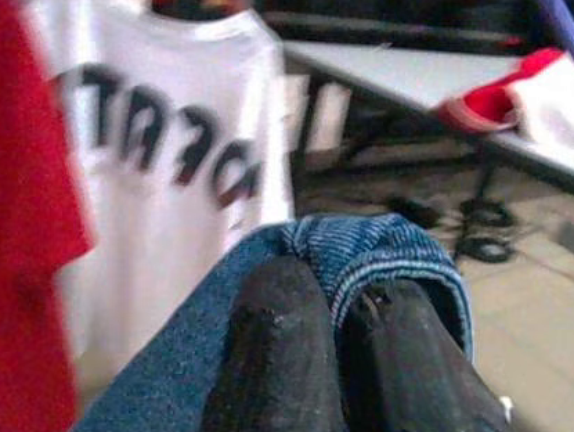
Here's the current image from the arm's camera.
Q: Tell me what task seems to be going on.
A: The gripper seems to be handling a denim garment, perhaps to move or sort it.
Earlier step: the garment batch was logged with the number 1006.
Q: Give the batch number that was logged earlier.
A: The batch number logged earlier was 1006.
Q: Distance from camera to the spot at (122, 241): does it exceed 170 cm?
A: no
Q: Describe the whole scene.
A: A black two-fingered gripper holds blue denim fabric in the foreground. Behind it are a white shirt with large dark letters and something red at the left edge. On the right, a light-topped table has red and white fabric on it, and some dark objects lie on the tiled floor below.
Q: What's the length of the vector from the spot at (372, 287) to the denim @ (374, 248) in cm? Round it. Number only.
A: 1
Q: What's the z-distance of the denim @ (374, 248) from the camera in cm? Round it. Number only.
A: 9
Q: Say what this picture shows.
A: Two dark gripper fingers are holding a piece of blue denim near a white shirt with dark lettering and a table with red and white cloth on it.
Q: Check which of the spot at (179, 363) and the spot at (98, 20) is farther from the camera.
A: spot at (98, 20)
